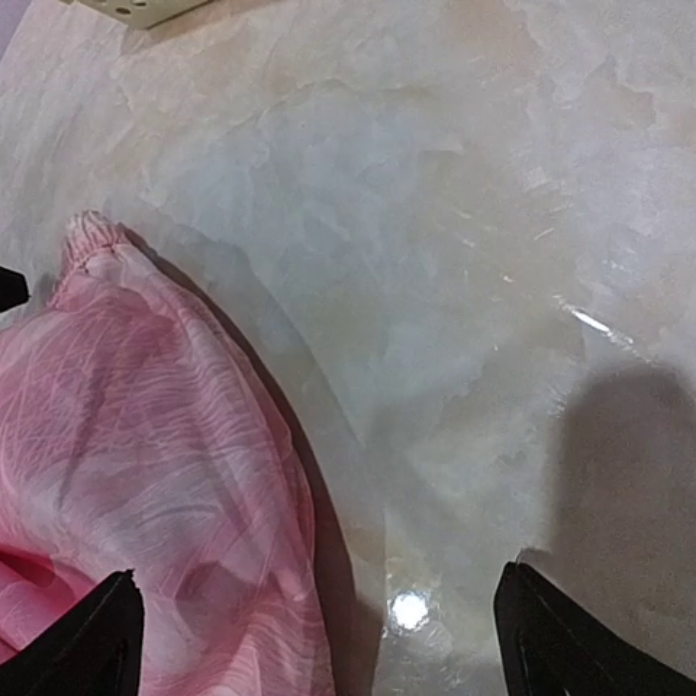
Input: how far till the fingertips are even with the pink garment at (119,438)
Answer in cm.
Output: 3.9 cm
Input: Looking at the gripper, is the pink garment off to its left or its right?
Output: left
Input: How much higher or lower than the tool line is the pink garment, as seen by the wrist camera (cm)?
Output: up by 1.3 cm
